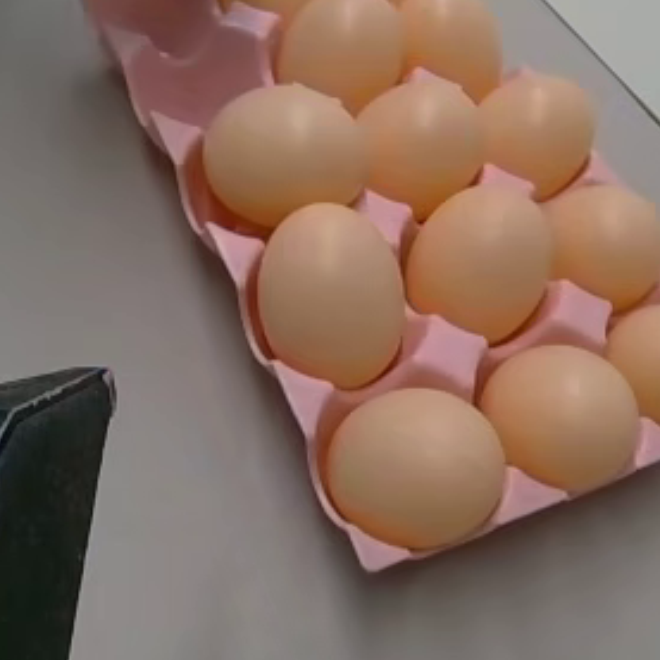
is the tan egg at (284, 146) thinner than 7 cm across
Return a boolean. true
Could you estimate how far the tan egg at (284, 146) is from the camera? roughly 25.9 cm
